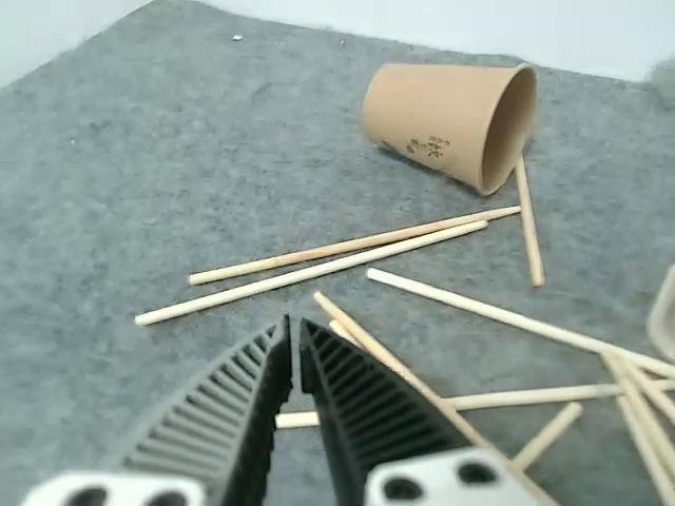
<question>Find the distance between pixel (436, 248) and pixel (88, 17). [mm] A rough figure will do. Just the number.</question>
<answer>420</answer>
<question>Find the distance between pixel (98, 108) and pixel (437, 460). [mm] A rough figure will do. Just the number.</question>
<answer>343</answer>
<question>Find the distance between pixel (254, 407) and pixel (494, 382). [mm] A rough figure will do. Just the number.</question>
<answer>135</answer>
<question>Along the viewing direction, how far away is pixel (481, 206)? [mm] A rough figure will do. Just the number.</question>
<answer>263</answer>
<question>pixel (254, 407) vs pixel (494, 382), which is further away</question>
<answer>pixel (494, 382)</answer>
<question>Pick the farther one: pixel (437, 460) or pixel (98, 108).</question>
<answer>pixel (98, 108)</answer>
